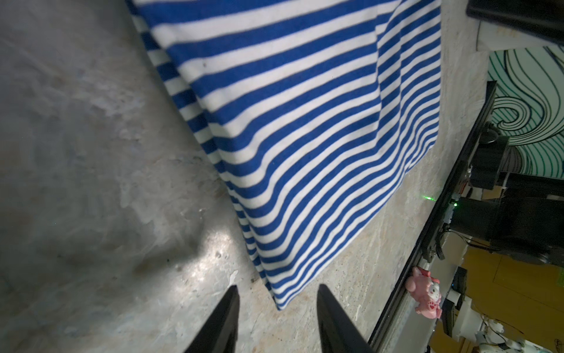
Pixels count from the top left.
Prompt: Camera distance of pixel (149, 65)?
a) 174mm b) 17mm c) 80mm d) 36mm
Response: c)

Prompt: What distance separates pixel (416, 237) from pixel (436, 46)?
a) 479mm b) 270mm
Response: b)

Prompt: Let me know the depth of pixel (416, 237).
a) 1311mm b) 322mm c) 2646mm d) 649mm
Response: b)

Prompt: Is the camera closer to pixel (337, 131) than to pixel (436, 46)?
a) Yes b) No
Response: a)

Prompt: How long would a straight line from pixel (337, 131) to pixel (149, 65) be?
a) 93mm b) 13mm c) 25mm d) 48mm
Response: a)

